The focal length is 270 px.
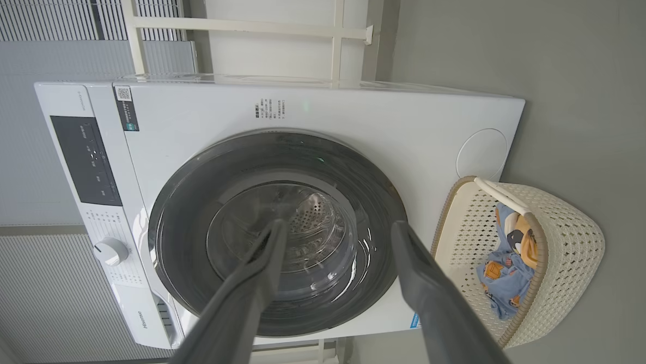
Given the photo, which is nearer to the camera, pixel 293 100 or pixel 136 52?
pixel 293 100

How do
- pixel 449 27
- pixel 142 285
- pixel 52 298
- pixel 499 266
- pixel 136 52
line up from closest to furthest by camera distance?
pixel 499 266, pixel 142 285, pixel 449 27, pixel 136 52, pixel 52 298

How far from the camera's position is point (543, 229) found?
1.072 feet

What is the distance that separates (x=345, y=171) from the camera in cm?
43.4

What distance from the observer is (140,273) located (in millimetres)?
530

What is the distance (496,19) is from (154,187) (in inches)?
28.55

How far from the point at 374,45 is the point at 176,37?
0.797 m

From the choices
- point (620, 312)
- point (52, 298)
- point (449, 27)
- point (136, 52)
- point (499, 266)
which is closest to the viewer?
point (620, 312)

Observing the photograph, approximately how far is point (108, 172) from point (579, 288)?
736mm

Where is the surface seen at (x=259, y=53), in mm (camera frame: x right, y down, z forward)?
(-267, -537, 1132)

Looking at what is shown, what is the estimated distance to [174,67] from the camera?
1122 millimetres

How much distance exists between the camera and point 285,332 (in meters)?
0.580

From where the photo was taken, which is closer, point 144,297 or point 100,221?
point 100,221

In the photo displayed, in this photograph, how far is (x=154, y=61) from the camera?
1.106 metres

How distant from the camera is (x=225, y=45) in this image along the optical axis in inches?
43.91

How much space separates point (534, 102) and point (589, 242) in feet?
0.811

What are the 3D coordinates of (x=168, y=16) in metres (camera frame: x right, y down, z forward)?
(-0.615, -0.655, 1.062)

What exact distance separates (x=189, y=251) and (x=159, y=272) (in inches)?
2.74

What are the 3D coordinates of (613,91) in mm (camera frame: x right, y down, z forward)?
(383, -119, 329)

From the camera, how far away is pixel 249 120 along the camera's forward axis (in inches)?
16.43

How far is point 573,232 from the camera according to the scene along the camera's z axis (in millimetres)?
340

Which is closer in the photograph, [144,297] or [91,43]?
[144,297]

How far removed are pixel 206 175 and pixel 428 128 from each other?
37.0cm
